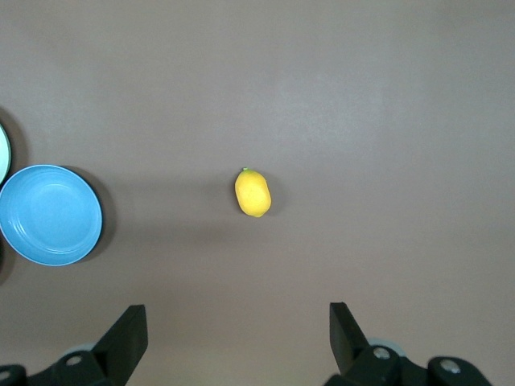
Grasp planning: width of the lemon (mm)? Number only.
58
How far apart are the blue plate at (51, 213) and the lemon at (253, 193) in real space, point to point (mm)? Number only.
402
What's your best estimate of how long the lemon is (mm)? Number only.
91
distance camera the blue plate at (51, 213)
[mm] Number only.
604
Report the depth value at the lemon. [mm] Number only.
550
